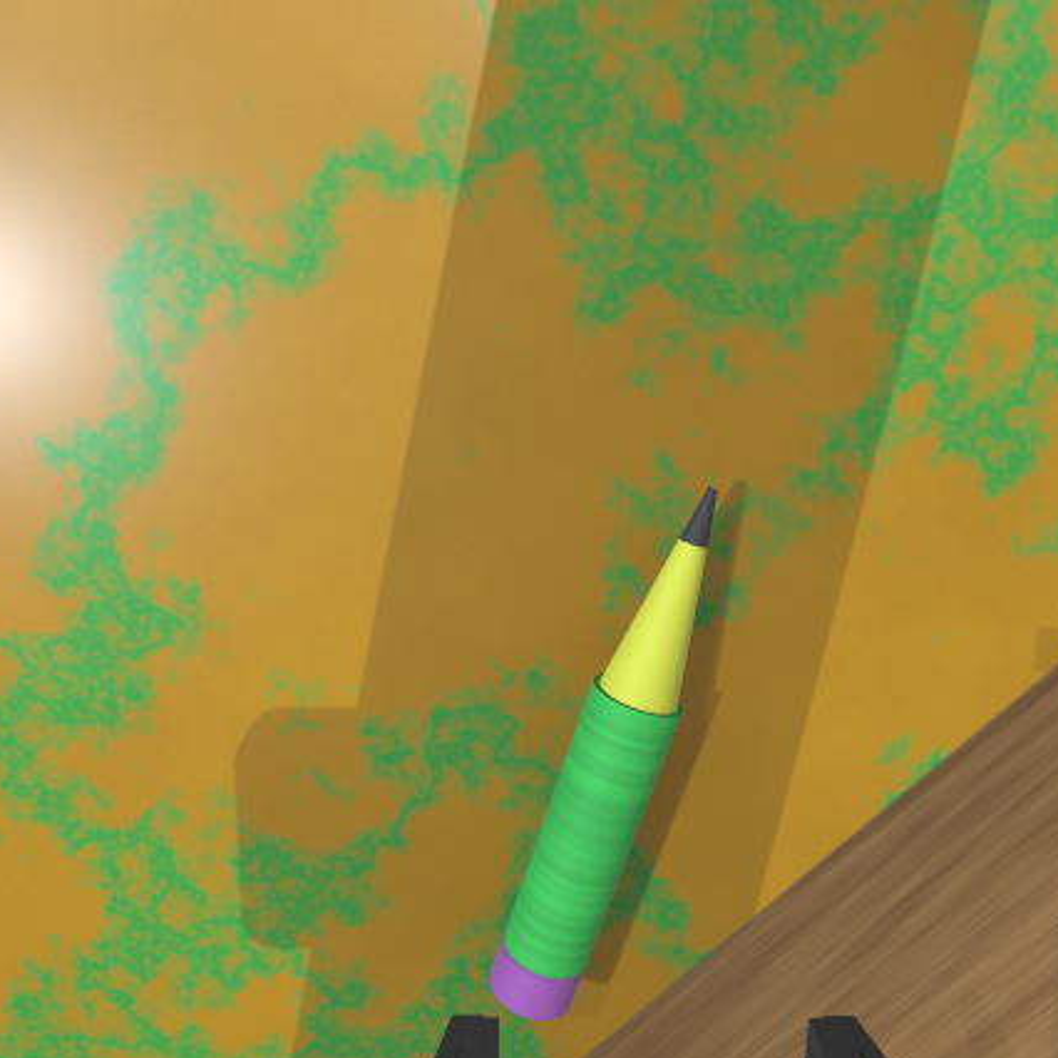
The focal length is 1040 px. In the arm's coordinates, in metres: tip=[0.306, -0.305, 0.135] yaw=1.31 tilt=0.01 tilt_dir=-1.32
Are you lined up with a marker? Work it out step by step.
Marker: at (602, 791)
Spot straight below the gripper: (588, 597)
Error right in the image ≈ 0.003 m
Error up in the image ≈ -0.033 m
Image right, in the arm's axes = (cos(yaw), sin(yaw)) = (cos(1.31), sin(1.31)) = (0.258, 0.966)
Image up, in the arm's axes = (-sin(yaw), cos(yaw)) = (-0.966, 0.258)
Move = error right × image right + error up × image up = 0.003 × (0.258, 0.966) + (-0.033) × (-0.966, 0.258) = (0.033, -0.006) m
Target = tip + move = (0.306, -0.305) + (0.033, -0.006) = (0.339, -0.311) m
Distance to move = √(0.033² + (-0.006)²) = 0.034 m
Lined up (within 0.02 m)? 0.034 ≥ 0.02, so no
